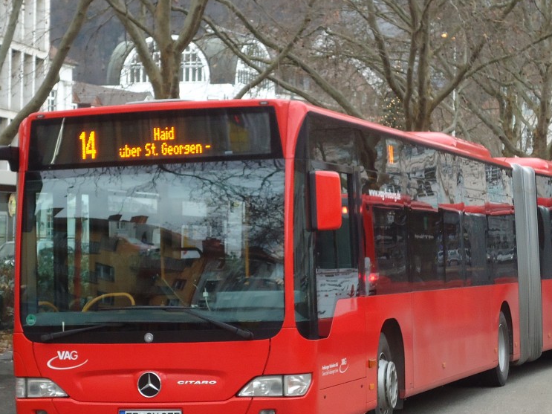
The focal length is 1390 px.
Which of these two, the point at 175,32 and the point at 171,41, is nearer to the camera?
the point at 171,41

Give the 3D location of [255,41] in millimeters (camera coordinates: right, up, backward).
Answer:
(-479, 3797, -32105)

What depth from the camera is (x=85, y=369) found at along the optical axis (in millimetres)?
10659

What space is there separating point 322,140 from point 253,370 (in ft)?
6.66

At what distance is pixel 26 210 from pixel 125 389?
1.63 meters

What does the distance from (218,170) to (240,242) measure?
2.03 ft

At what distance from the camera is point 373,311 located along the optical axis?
11.9m

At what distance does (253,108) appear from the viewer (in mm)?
10680

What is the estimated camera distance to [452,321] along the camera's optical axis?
48.5ft

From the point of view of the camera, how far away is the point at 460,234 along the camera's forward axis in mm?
15488

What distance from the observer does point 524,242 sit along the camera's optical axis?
62.9ft

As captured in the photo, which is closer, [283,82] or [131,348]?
[131,348]

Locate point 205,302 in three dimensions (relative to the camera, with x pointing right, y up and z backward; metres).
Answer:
(-0.53, -0.72, -10.39)

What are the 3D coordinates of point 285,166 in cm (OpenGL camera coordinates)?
(7, 31, -1054)

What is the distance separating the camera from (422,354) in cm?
1349

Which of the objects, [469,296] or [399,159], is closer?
[399,159]

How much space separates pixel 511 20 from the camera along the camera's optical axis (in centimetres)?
3170

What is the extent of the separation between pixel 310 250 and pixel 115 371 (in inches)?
68.9

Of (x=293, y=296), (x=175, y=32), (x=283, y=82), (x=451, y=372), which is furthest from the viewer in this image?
(x=175, y=32)

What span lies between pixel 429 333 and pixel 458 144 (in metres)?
3.19

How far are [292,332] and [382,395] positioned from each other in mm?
2113

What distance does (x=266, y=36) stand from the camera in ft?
98.0

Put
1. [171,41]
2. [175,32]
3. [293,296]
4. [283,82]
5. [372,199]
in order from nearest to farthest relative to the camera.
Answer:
[293,296] → [372,199] → [171,41] → [283,82] → [175,32]
